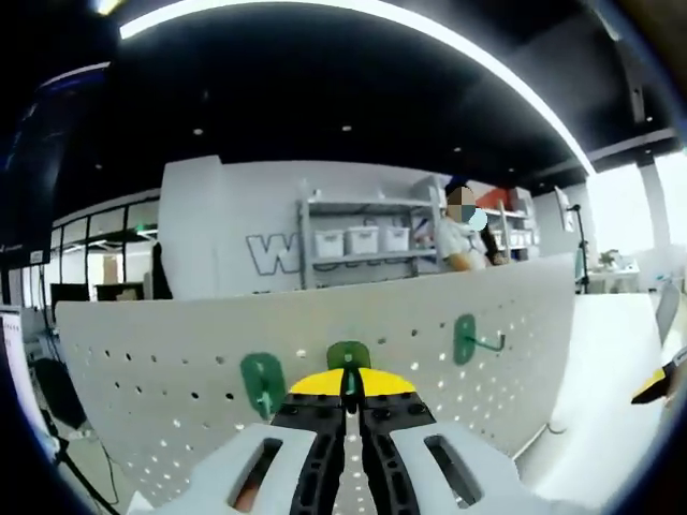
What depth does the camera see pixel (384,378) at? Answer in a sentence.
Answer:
That's 0.09 meters.
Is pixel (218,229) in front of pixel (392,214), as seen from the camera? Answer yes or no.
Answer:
yes
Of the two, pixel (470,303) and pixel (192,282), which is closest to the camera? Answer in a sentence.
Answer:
Pixel (470,303) is nearer the lens.
